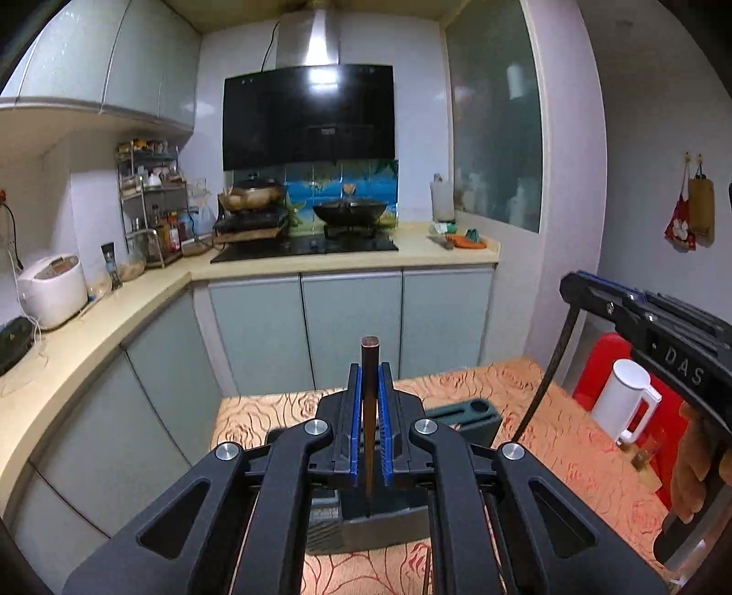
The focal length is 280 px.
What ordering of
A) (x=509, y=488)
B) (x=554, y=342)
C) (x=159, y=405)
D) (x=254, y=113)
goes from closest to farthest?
(x=509, y=488) → (x=159, y=405) → (x=554, y=342) → (x=254, y=113)

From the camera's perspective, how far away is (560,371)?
0.947m

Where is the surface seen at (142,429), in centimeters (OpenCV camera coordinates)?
(-61.1, 34.5, 53.7)

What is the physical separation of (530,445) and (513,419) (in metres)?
0.064

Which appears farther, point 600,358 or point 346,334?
point 346,334

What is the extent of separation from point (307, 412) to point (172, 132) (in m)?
1.439

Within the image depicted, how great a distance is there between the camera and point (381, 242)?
45.95 inches

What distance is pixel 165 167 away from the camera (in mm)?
1007

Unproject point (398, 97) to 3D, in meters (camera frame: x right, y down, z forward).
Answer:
(0.176, -1.091, 1.193)

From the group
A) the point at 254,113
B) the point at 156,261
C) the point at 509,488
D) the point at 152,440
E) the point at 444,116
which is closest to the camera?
the point at 509,488

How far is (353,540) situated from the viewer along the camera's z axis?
20.6 cm

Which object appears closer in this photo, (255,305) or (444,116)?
(255,305)

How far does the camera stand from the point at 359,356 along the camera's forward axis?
3.700 feet

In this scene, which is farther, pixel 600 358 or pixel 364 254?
pixel 364 254

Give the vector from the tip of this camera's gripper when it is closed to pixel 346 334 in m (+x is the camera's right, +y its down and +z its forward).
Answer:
(-0.074, 0.083, 0.951)

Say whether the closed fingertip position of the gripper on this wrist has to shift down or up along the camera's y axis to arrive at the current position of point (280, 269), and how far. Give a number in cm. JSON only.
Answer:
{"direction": "up", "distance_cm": 15.5}

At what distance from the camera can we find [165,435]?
63.6 centimetres

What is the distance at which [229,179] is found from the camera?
127.3 cm

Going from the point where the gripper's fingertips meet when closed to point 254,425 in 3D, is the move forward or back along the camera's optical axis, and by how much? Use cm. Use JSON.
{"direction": "forward", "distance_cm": 28.6}

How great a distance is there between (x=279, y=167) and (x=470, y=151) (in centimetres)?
95.2

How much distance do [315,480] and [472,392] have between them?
481 millimetres

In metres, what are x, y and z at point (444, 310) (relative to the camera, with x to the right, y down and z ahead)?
(0.312, 0.026, 1.086)

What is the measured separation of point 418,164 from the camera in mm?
1356

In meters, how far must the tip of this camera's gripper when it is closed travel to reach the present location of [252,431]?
0.372

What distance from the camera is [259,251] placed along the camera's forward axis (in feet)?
3.508

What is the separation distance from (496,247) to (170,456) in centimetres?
138.1

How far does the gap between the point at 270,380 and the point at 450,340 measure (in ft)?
2.593
